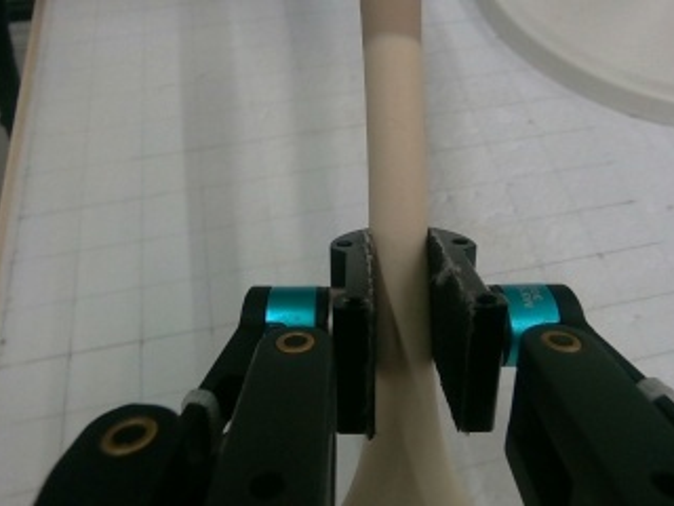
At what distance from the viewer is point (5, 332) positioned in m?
0.158

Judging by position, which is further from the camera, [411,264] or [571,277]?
[571,277]

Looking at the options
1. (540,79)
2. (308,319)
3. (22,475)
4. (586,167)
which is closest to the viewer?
(308,319)

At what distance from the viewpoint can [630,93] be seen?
193 mm

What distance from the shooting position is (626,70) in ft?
0.646

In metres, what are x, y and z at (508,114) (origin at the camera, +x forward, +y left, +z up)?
(0.199, -0.076, 0.061)

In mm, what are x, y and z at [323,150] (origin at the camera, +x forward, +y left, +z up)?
(191, 6, 43)

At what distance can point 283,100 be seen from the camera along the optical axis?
204mm

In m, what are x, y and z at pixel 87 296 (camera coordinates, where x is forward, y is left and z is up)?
(0.163, 0.088, -0.015)

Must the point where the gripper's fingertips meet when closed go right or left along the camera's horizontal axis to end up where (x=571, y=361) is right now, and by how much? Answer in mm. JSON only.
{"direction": "right", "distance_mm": 21}

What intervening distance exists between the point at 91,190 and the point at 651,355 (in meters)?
0.214

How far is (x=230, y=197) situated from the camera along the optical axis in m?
0.181

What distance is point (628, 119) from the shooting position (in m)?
0.198

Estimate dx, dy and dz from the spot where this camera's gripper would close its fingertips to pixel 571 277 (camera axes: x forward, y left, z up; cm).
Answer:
(5.1, -7.3, -0.2)

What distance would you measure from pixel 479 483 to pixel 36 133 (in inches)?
8.55

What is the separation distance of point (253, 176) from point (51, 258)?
0.080 metres

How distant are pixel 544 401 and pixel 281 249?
0.121 meters

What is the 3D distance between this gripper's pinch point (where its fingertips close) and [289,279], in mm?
60

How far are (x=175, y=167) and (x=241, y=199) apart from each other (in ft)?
0.106

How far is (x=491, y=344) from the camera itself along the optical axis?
76 millimetres

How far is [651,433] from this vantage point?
0.166 ft

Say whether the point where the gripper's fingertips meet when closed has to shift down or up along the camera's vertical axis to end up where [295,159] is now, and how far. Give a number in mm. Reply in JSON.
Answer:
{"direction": "up", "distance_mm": 45}

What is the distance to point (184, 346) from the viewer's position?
0.154 m

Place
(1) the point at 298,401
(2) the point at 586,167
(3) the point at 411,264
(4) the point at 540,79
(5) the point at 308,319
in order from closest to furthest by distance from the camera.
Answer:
(1) the point at 298,401
(5) the point at 308,319
(3) the point at 411,264
(2) the point at 586,167
(4) the point at 540,79

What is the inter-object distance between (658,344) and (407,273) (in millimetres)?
108

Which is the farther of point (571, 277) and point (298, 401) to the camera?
point (571, 277)
